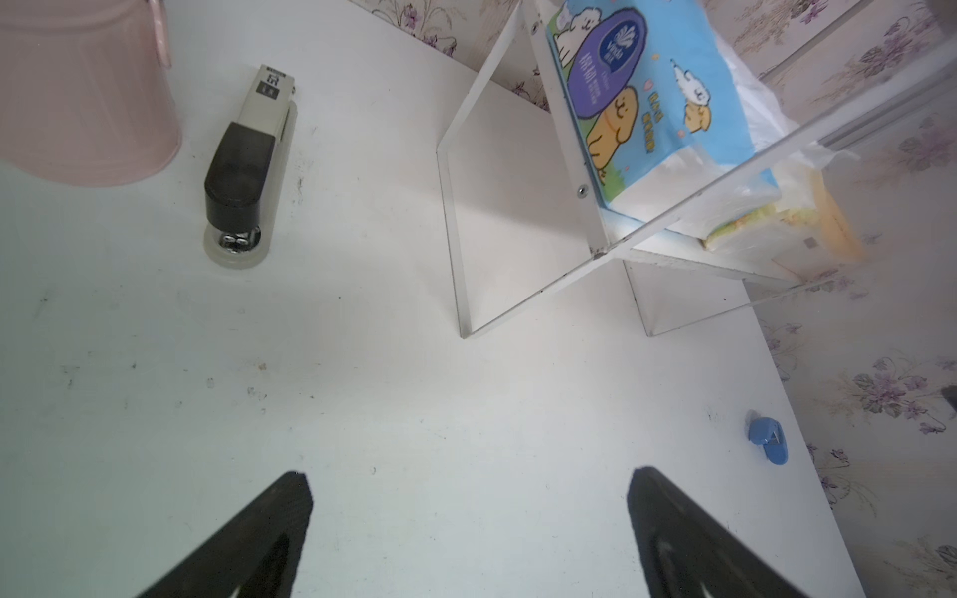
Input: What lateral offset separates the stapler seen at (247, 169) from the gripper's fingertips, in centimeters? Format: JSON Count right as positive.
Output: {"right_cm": -13.6}
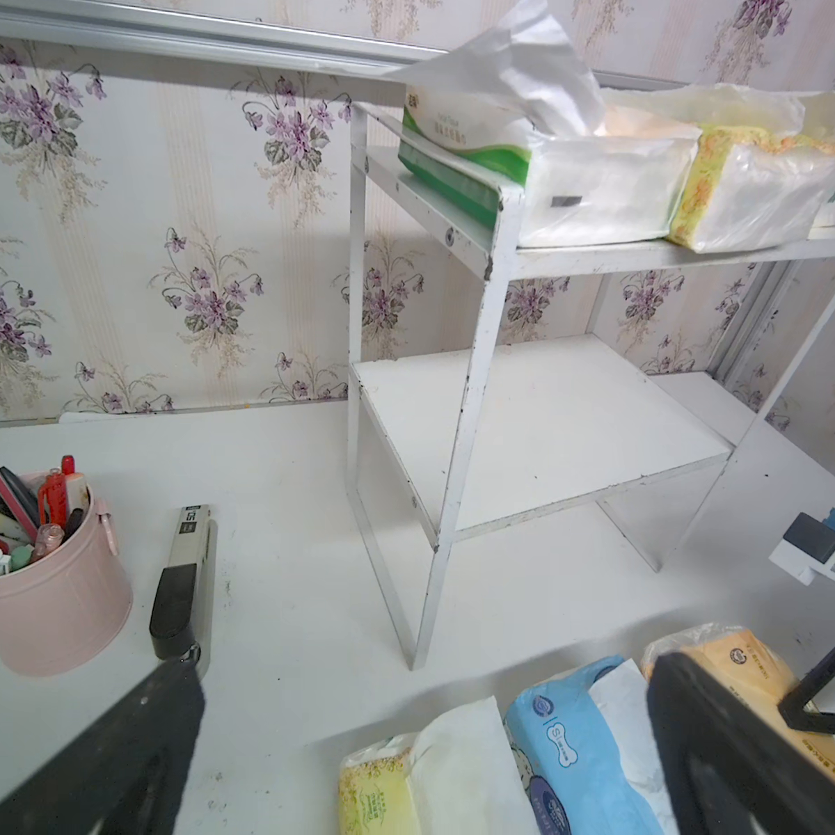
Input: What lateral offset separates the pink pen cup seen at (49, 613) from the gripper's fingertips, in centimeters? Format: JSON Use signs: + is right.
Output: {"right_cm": -26.3}
